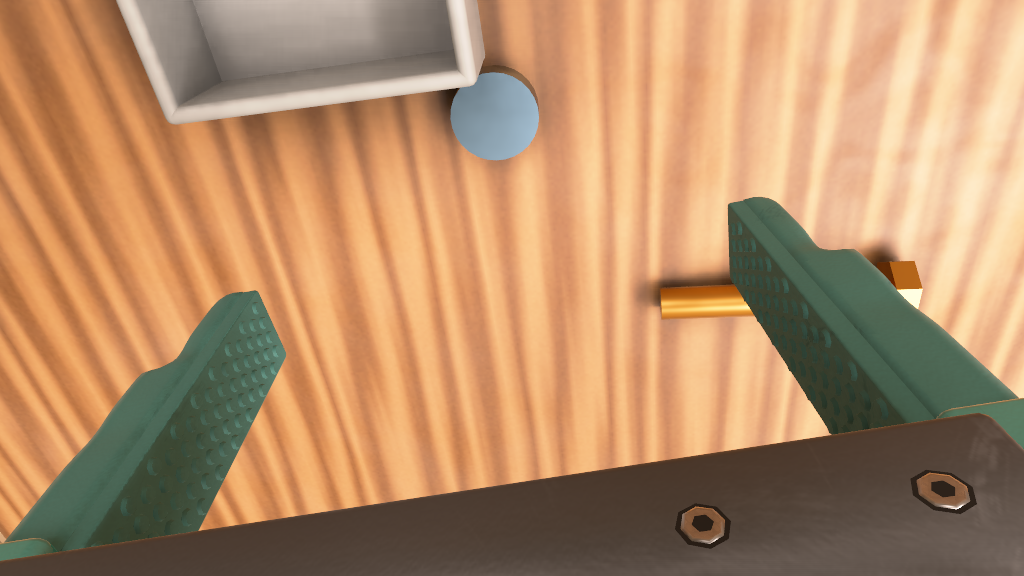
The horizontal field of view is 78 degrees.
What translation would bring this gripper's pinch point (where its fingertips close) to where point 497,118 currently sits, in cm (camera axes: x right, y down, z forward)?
(0.0, -5.2, 4.9)

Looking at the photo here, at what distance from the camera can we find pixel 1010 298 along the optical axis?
241 mm

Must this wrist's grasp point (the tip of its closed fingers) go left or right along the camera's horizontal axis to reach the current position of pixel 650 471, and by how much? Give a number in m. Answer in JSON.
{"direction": "right", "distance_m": 0.018}

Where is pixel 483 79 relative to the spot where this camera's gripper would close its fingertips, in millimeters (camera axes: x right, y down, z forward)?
(-4, -63, 43)

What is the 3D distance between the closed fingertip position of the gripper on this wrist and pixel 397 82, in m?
0.064

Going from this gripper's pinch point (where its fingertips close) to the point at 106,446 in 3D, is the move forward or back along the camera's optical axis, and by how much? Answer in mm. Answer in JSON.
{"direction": "back", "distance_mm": 46}

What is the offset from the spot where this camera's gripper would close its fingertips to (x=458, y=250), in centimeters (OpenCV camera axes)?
(-1.6, -1.3, 8.5)

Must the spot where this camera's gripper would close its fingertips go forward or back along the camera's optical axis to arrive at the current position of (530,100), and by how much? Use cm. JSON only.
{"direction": "forward", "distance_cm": 4.5}

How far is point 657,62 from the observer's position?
201 millimetres

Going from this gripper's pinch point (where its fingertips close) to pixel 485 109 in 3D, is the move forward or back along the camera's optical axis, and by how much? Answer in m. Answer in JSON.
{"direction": "forward", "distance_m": 0.047}

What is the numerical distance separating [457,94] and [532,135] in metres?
0.027

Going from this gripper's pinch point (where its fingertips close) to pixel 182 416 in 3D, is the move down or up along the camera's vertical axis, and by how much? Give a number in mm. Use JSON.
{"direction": "down", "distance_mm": 25}

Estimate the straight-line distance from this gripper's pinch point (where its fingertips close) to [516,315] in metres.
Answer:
0.101

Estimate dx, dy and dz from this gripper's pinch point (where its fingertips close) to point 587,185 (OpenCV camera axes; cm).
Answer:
(3.1, -3.5, 7.0)

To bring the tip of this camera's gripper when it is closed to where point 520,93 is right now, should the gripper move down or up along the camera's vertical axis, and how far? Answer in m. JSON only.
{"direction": "up", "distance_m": 0.059}

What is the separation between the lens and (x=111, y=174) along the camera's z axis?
22.7 cm

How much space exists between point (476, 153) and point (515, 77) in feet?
0.089

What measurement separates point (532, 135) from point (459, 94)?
1.03 inches

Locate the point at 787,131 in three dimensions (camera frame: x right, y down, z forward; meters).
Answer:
(0.091, -0.052, 0.211)

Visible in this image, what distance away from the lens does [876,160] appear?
21.5 centimetres
